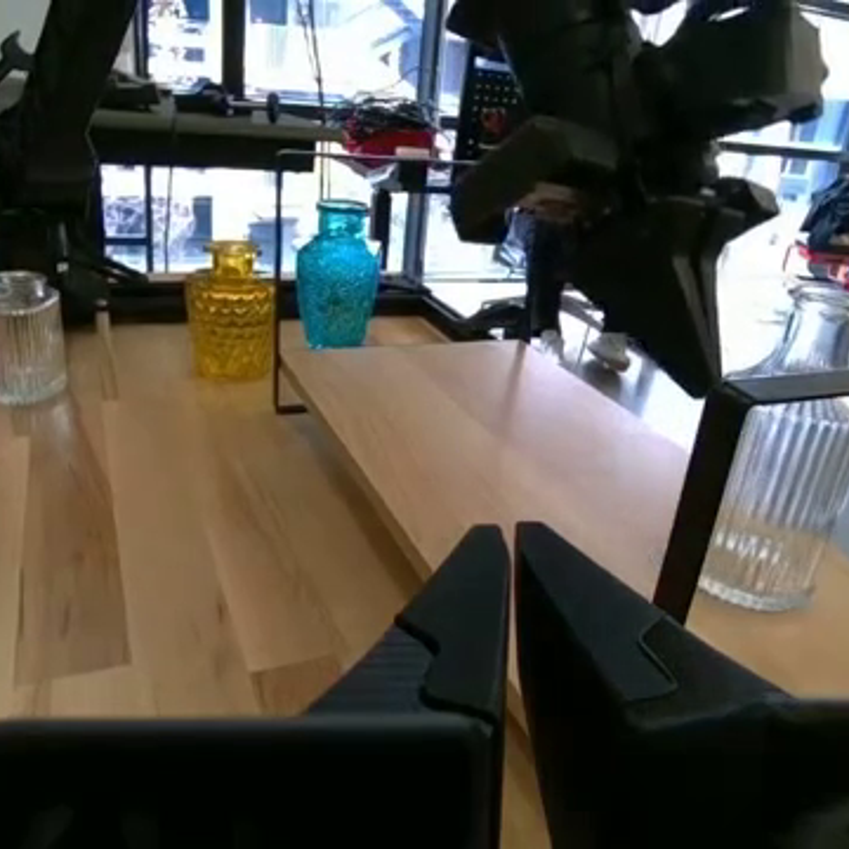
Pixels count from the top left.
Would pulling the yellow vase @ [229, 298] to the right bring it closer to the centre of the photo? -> yes
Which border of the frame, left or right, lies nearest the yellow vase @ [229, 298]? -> left
